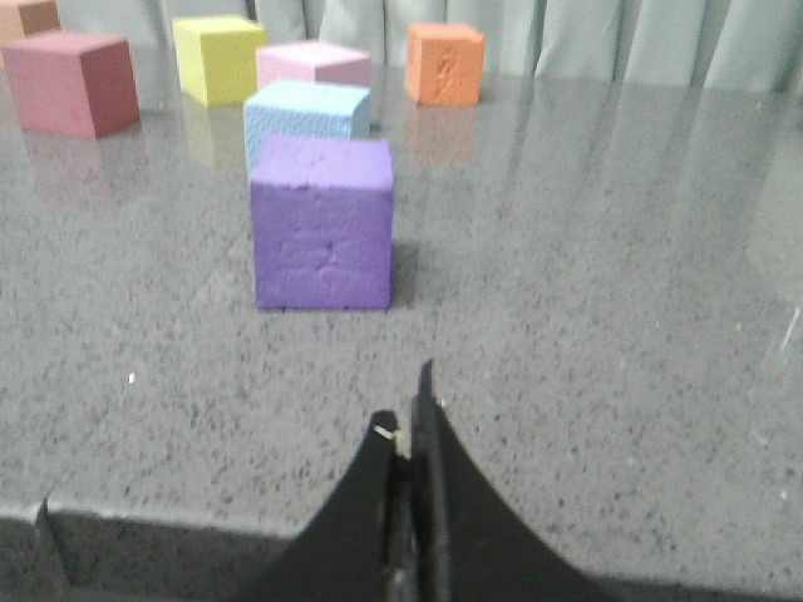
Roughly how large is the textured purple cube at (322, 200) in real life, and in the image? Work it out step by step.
Actual size ≈ 8.0 cm
Edges: (322, 138), (322, 307)
Apparent size = 307 - 138 = 169 px
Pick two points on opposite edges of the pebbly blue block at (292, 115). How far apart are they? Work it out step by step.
Actual size ≈ 7.7 cm
Edges: (245, 128), (369, 96)
Apparent size = √((369 - 245)² + (128 - 96)²) = 128 px
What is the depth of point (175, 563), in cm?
18.6
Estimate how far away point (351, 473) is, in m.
0.089
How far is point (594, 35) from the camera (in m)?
0.684
